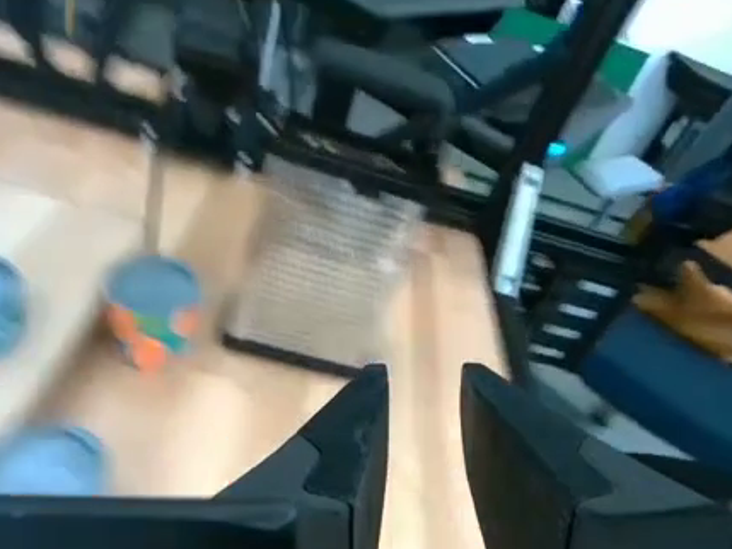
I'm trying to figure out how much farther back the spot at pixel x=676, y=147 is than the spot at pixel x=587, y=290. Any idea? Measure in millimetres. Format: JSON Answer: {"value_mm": 2194}
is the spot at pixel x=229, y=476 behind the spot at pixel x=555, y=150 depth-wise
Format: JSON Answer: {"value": false}
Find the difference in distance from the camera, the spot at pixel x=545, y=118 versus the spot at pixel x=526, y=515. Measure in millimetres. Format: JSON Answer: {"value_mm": 529}
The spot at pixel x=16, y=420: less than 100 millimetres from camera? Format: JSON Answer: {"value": false}
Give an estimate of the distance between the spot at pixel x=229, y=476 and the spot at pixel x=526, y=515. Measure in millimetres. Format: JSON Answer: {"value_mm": 334}
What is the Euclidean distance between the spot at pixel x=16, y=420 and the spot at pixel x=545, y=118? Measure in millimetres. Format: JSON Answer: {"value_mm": 549}
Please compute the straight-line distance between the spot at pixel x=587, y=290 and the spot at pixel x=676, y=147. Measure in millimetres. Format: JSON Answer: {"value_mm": 2675}
